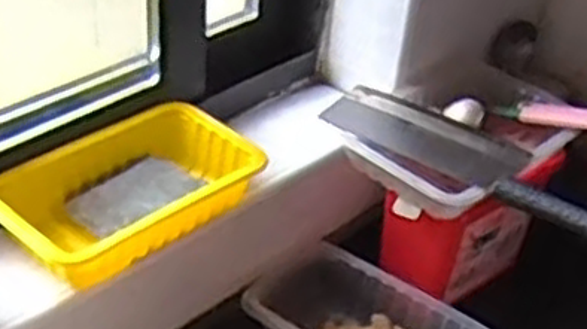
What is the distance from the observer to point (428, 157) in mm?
845

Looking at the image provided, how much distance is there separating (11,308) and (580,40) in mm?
669

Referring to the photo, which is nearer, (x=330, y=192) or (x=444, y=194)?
(x=444, y=194)

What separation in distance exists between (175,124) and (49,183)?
126 mm

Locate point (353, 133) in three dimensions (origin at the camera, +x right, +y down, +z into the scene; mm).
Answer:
(54, -28, 859)

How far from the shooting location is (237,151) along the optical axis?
2.657ft

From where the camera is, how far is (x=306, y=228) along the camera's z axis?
90.0 cm

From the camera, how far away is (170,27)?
83.1 centimetres

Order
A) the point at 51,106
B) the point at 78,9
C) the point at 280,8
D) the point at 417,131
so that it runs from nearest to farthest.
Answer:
1. the point at 51,106
2. the point at 417,131
3. the point at 280,8
4. the point at 78,9

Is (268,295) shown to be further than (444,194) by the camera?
Yes

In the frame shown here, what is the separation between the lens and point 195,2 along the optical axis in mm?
824

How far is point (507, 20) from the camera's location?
106.7cm

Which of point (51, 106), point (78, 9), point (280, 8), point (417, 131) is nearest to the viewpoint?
point (51, 106)

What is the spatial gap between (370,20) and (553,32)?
246 mm

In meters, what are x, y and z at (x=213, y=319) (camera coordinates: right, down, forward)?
(-0.072, 0.140, 0.856)

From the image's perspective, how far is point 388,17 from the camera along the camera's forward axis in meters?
0.91

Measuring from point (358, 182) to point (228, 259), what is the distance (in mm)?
140

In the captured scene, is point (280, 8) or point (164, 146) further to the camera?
point (280, 8)

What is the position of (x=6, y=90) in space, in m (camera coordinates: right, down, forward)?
(-0.576, -0.150, 1.902)

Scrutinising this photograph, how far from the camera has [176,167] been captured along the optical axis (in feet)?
2.72

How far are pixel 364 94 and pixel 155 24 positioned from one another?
0.694 ft

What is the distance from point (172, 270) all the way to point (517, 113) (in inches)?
14.18

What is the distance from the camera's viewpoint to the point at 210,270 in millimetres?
873
